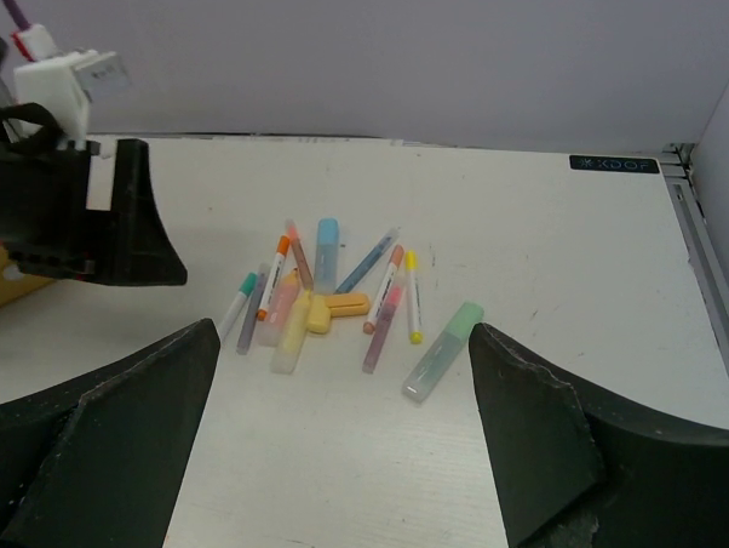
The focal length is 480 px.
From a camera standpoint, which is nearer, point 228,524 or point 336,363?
point 228,524

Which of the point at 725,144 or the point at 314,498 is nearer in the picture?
the point at 314,498

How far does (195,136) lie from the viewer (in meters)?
0.823

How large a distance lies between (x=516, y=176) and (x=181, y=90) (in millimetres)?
547

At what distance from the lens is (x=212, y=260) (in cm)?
58.4

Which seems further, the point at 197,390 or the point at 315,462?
the point at 315,462

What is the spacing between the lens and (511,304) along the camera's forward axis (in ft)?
1.624

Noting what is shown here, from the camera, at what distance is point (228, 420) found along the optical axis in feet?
1.435

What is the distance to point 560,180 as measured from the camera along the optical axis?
62.2 centimetres

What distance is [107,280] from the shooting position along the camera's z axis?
1.078ft

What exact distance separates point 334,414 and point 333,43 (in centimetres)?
50.4

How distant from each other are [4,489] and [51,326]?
1.867ft

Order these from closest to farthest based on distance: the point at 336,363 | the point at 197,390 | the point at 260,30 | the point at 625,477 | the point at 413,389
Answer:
1. the point at 625,477
2. the point at 197,390
3. the point at 413,389
4. the point at 336,363
5. the point at 260,30

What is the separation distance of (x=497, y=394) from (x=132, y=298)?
0.530 metres

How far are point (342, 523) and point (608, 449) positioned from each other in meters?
0.351

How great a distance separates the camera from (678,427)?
71 millimetres

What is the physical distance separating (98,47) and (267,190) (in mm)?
381

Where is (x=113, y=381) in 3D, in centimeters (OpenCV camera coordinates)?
(-5.0, 2.1, 9.4)

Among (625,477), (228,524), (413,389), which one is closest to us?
(625,477)

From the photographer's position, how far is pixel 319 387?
0.452 meters

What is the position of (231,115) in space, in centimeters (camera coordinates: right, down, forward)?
(-22.1, -26.3, 78.9)

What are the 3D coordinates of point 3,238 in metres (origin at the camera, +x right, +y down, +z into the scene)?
(-0.221, -0.022, 0.287)

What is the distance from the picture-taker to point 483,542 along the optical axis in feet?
1.150
